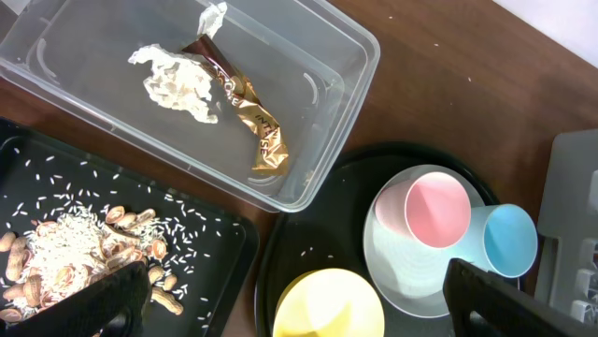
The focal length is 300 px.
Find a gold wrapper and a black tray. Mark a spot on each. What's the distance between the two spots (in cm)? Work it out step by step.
Gold wrapper: pixel (271, 165), depth ≈ 33.0 cm
Black tray: pixel (217, 279), depth ≈ 32.6 cm
Difference across the image ≈ 13.6 cm
Depth difference = 33.0 - 32.6 = 0.4 cm
Distance = sqrt(difference across the image^2 + depth difference^2) = sqrt(13.6^2 + 0.4^2) = 13.6 cm
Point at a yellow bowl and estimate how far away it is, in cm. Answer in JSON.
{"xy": [329, 303], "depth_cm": 35.0}
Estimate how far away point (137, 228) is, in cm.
30.7
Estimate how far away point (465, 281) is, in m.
0.085
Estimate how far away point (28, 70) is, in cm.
29.7
